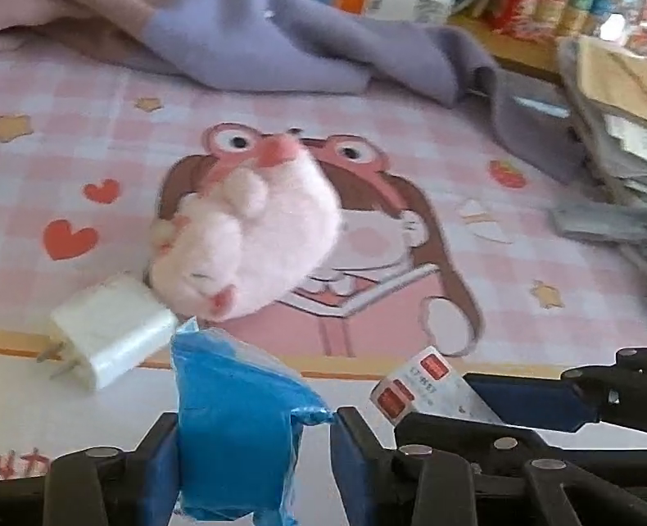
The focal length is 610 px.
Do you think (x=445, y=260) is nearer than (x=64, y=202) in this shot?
No

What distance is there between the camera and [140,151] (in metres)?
0.405

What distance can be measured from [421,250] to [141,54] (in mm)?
275

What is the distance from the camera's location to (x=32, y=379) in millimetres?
268

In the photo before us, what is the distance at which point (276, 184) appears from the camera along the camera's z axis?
297 millimetres

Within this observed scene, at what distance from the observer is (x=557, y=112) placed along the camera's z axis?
0.615 m

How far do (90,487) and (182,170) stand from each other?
341 millimetres

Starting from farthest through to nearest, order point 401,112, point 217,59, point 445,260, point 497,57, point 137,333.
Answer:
point 497,57 → point 401,112 → point 217,59 → point 445,260 → point 137,333

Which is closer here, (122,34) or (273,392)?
(273,392)

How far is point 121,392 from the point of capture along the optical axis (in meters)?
0.279

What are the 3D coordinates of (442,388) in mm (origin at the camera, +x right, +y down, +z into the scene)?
(43, 44, 212)

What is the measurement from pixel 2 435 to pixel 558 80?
631mm

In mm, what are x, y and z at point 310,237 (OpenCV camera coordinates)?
(-6, -13, 311)

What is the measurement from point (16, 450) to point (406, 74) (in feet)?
1.445

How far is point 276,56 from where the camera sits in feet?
1.556

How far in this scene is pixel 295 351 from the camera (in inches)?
12.75

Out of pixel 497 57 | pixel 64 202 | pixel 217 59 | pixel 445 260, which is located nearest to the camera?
pixel 64 202

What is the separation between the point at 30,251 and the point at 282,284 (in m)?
0.147

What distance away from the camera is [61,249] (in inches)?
12.91

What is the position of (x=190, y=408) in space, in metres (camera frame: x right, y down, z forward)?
(-0.030, 0.033, 0.133)

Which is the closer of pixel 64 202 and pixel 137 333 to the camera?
pixel 137 333

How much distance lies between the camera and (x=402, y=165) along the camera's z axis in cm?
47.4

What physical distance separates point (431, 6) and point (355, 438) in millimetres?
553
